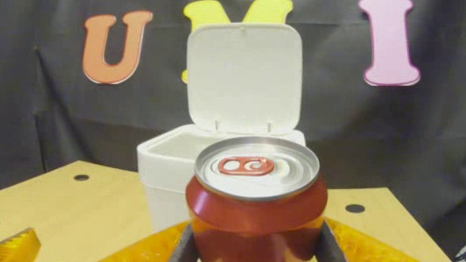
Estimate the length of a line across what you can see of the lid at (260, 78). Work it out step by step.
Physical span ≈ 19.0 cm
Opposite edges: (187, 78), (301, 78)
Span in pixels = 301 - 187 = 114 px
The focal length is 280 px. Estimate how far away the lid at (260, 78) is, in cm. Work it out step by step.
Distance from the camera = focal length * physical span / span in pixels = 280 * 19.0 / 114 = 46.7 cm
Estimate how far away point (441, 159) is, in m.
0.718
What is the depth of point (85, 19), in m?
0.940
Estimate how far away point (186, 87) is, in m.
0.867
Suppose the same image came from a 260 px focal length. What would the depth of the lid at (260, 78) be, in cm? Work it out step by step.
Distance from the camera = focal length * physical span / span in pixels = 260 * 19.0 / 114 = 43.3 cm
